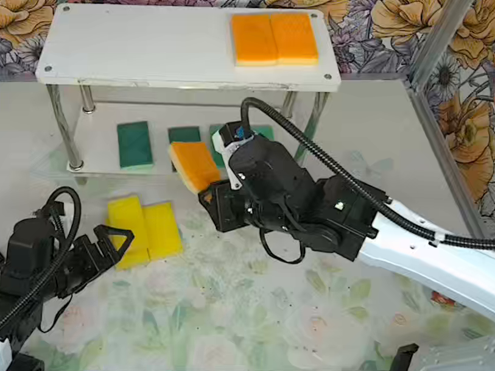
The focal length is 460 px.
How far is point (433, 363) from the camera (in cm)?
61.2
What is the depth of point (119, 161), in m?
0.977
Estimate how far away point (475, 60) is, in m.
1.058
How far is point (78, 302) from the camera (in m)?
0.861
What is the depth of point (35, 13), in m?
1.130
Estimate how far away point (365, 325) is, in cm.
83.9
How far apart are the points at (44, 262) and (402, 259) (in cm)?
45.7
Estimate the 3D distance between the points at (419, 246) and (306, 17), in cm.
48.8
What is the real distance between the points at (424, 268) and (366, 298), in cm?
45.3
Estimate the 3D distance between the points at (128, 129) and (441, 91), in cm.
81.7
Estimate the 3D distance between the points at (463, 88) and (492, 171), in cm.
21.6
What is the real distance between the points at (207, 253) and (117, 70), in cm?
41.5
